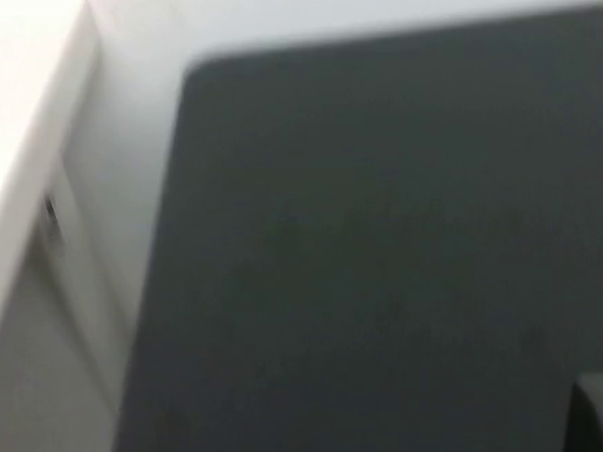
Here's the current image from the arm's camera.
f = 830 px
Work out whether the surface at x=135, y=81 or the surface at x=180, y=198 is the more distant one.
(1) the surface at x=180, y=198
(2) the surface at x=135, y=81
2
Work out whether the surface at x=475, y=30 or the surface at x=231, y=441 is the more distant one.
(1) the surface at x=475, y=30
(2) the surface at x=231, y=441
1
Work out whether the surface at x=128, y=208 or the surface at x=396, y=290 is the more distant one.
(1) the surface at x=128, y=208
(2) the surface at x=396, y=290
1
Judge whether the surface at x=361, y=110 lies more than 200 cm away from the camera.
(1) Yes
(2) No
2
